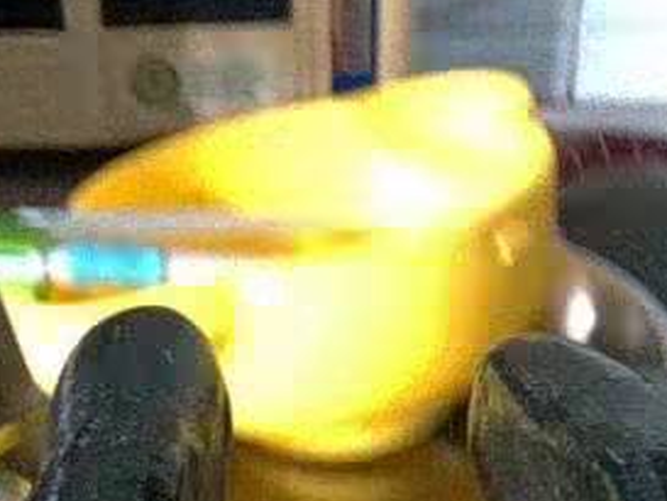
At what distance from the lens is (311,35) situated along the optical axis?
0.371m

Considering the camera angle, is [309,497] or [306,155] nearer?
[309,497]

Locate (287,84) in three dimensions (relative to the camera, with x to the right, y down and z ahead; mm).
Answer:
(-17, -62, 377)

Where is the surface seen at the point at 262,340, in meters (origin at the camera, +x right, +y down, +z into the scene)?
(-0.013, 0.016, 0.175)

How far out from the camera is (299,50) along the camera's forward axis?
37.3cm

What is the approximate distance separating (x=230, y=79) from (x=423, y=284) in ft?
0.713

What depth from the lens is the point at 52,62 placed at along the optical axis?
372 millimetres

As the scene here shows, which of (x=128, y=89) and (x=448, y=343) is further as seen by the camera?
(x=128, y=89)

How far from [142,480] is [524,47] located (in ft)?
1.610

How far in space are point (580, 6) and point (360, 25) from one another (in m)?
0.197

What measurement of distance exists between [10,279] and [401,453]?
0.086m

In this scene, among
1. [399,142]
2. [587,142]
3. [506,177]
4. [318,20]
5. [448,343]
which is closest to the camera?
[448,343]

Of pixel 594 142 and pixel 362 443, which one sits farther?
pixel 594 142

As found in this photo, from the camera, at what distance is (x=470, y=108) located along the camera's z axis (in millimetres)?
247

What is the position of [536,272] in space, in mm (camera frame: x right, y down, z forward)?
(40, 5, 197)

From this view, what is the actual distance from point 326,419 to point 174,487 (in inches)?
4.60

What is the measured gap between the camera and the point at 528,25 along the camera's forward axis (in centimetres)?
52.8

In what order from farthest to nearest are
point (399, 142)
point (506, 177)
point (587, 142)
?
point (587, 142) > point (399, 142) > point (506, 177)

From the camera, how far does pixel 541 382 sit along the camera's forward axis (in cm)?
9.1

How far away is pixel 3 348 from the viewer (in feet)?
0.689

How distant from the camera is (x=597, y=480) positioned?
0.072 metres

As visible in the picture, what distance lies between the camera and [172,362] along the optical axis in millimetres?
92

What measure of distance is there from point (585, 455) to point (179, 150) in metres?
0.194
